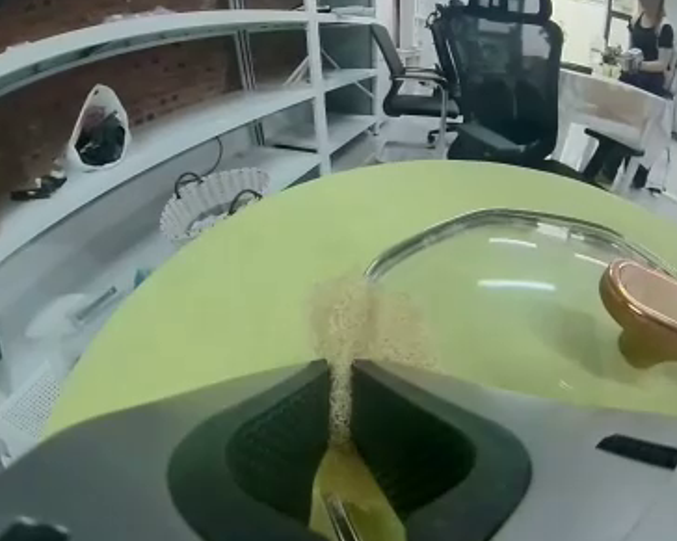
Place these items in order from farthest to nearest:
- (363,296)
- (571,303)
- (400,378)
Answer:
1. (571,303)
2. (363,296)
3. (400,378)

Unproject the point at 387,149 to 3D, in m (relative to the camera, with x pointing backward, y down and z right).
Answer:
(-2.227, -1.027, 0.427)

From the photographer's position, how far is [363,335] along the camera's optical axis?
12.5 centimetres

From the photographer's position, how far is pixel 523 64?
756 mm

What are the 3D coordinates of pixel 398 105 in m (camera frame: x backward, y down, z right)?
(-1.670, -1.113, 0.418)

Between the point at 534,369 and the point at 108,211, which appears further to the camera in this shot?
the point at 108,211

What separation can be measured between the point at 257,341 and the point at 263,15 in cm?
141.9

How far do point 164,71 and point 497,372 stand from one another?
1.909 metres

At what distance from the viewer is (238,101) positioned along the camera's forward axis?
1344 mm

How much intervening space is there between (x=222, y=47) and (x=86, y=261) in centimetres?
155.0

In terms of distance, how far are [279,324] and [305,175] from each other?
73.33 inches

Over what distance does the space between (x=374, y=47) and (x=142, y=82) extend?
1.956 m

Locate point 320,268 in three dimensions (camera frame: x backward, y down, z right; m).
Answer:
(-0.206, -0.001, -0.013)

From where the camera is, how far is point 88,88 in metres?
0.893

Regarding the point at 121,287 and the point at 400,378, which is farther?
the point at 121,287

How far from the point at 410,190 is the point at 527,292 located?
0.504 ft

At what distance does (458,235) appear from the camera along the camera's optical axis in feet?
0.733

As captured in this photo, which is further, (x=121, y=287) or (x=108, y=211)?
(x=108, y=211)

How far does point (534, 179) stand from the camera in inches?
11.29

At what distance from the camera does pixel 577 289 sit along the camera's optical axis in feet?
0.571

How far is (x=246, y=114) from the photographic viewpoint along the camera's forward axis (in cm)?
111.5

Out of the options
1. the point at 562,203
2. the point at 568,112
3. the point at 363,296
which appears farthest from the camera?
the point at 568,112

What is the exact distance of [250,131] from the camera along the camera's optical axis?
1914mm
